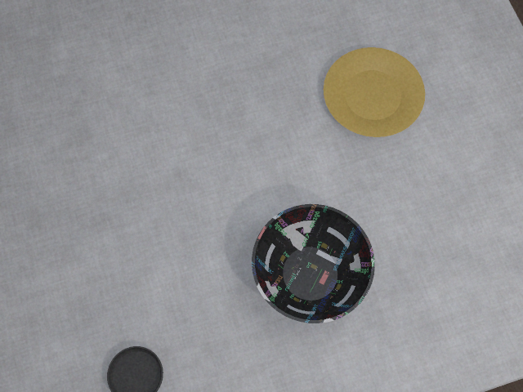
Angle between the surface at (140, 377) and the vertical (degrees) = 90
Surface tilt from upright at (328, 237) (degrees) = 38
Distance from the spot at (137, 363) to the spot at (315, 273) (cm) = 24.7
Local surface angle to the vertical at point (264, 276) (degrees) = 31
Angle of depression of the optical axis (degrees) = 70
